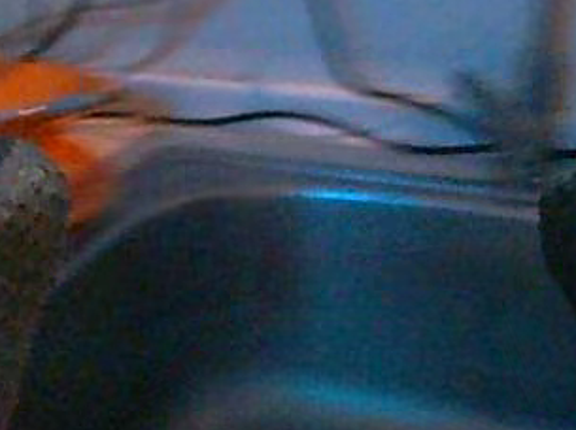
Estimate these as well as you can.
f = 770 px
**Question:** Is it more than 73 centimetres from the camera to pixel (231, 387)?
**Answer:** no

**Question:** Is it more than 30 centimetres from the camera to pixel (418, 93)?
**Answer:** yes

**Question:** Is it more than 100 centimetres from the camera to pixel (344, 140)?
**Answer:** no

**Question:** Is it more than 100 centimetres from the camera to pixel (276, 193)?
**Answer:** no

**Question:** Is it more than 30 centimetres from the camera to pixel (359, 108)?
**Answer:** yes

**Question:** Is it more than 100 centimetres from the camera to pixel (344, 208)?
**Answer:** no

